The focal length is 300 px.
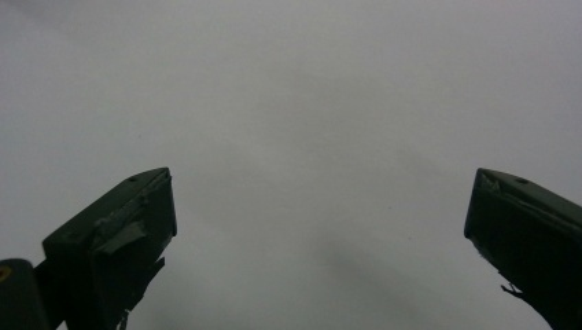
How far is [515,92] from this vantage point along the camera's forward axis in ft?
0.626

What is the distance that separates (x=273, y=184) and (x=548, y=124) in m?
0.170

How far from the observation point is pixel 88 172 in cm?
17.8

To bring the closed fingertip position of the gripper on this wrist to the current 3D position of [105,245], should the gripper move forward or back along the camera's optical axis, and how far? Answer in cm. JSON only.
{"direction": "back", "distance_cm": 5.2}

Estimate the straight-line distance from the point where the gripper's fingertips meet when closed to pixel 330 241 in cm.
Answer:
5.5

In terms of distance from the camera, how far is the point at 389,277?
147 millimetres

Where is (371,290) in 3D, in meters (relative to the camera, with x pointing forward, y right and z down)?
(0.144, 0.039, 0.061)

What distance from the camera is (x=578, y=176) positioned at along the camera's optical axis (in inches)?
6.47

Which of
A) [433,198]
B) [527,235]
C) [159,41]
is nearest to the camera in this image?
[527,235]

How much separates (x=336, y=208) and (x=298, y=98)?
0.078 metres

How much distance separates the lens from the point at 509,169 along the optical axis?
0.168 m

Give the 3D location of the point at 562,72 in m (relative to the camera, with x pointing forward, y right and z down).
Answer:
(0.196, 0.179, -0.061)

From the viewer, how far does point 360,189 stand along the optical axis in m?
0.167

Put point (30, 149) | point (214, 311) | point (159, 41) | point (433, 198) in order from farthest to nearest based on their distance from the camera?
point (159, 41) > point (30, 149) > point (433, 198) > point (214, 311)

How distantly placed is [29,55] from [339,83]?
23.5 centimetres

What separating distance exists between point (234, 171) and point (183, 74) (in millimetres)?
86

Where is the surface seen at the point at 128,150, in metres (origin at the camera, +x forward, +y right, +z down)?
(0.184, -0.100, -0.009)

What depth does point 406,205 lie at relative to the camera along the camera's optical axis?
16.2 cm

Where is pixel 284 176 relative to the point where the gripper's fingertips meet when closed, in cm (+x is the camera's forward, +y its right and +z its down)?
(6.0, -1.2, 0.0)

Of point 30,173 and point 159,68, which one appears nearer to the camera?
point 30,173

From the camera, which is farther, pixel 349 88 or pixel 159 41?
pixel 159 41

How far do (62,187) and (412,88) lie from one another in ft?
0.737

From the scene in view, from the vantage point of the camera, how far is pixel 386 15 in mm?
227

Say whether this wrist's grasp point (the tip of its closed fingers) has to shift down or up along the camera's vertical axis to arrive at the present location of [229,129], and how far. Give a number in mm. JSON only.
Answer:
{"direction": "up", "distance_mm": 28}

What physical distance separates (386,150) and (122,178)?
15.6cm

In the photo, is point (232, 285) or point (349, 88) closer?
point (232, 285)

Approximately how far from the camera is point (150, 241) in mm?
76
